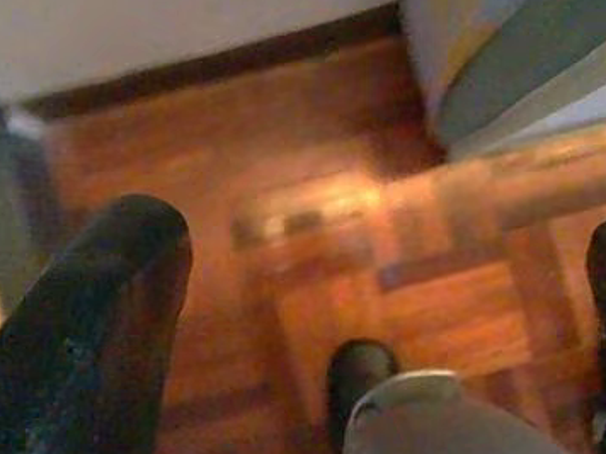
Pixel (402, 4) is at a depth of 59.7 cm.
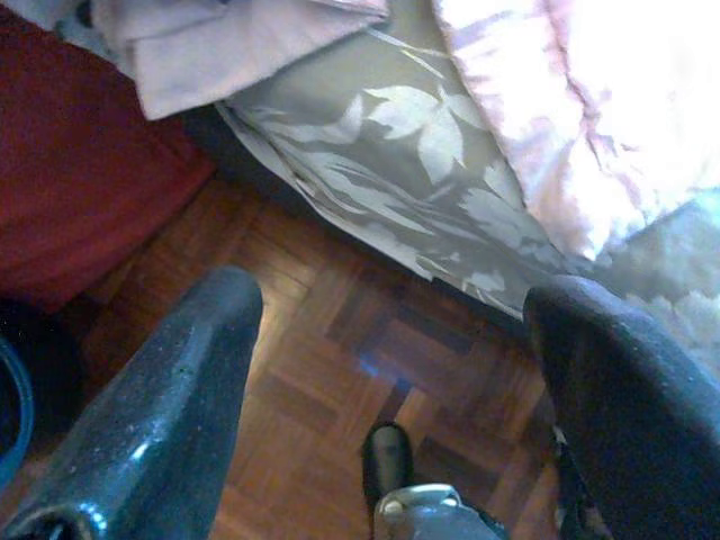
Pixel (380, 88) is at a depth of 27.6 cm.
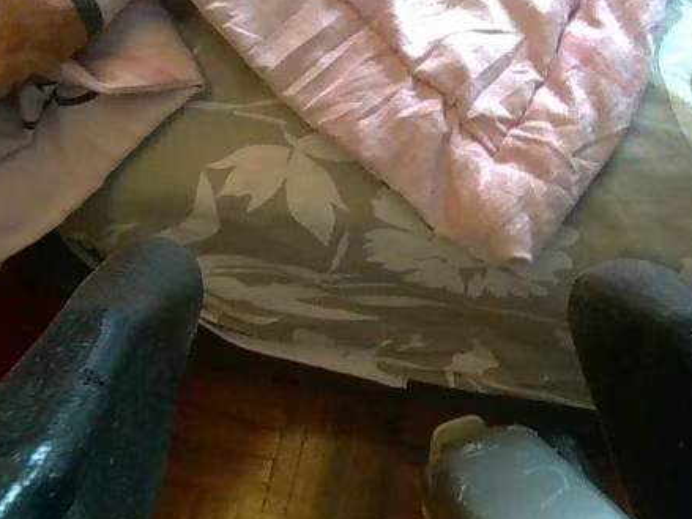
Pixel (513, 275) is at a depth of 32.7 cm.
